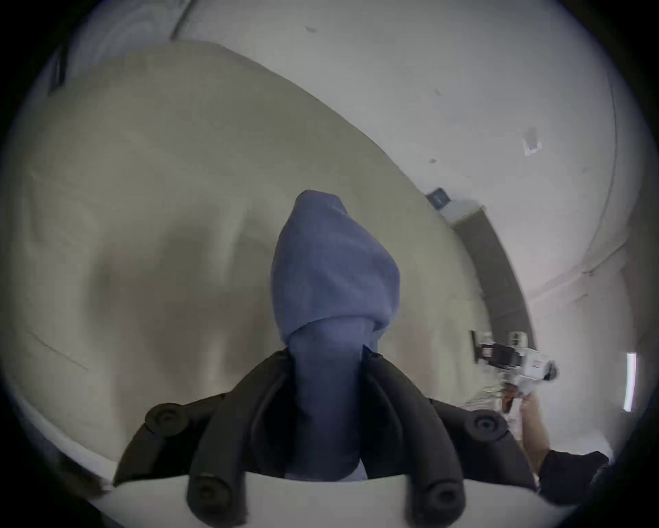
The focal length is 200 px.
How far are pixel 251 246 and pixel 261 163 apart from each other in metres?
0.145

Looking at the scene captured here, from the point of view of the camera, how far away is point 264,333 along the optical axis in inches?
6.90

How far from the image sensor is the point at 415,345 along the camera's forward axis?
334 millimetres

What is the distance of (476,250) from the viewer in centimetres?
113.8

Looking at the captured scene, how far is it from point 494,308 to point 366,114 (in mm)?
1324

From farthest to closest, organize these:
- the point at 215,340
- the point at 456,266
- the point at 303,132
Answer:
1. the point at 456,266
2. the point at 303,132
3. the point at 215,340

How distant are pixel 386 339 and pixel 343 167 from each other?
39.2 cm

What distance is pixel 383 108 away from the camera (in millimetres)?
750

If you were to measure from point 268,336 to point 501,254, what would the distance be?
4.756ft

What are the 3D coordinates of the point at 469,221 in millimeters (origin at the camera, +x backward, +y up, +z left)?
(-1260, 341, -1101)

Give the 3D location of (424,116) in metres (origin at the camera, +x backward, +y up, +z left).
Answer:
(-0.752, 0.782, -0.499)

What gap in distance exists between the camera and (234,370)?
0.142 m

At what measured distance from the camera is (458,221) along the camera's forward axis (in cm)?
134.5

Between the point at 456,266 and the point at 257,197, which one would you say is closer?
the point at 257,197

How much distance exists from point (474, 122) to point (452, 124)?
0.153 metres

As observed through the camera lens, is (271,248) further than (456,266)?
No

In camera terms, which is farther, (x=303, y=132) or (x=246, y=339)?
(x=303, y=132)

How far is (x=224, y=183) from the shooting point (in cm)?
20.5

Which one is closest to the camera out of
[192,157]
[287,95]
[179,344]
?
[179,344]

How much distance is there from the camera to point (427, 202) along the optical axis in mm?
1111

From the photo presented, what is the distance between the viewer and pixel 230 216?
197 mm

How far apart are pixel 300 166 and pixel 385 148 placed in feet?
2.866

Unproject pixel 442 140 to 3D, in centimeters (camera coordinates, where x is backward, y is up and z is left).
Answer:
(-85.2, 71.6, -64.8)
